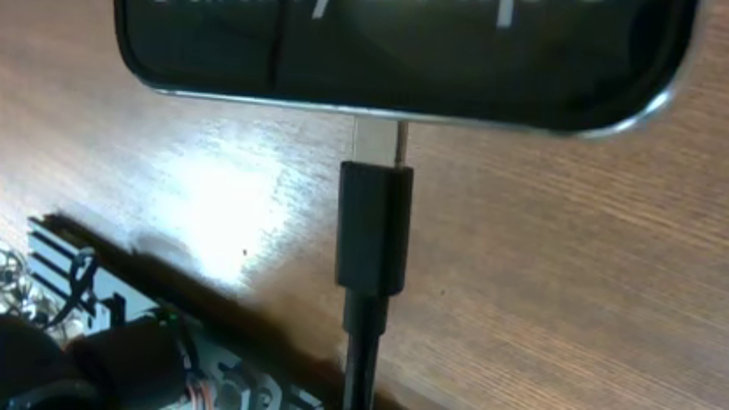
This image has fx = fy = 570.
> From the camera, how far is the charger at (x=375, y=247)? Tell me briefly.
3.4 inches.
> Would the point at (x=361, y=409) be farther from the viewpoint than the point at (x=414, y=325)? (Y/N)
N
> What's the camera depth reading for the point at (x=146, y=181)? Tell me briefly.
Its depth is about 16.4 inches.
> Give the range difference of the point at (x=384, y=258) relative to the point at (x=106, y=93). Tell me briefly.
Something like -13.5 inches.
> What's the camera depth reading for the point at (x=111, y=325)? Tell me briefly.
Its depth is about 16.1 inches.
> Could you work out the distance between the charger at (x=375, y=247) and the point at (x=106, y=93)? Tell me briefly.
15.9 inches or so.
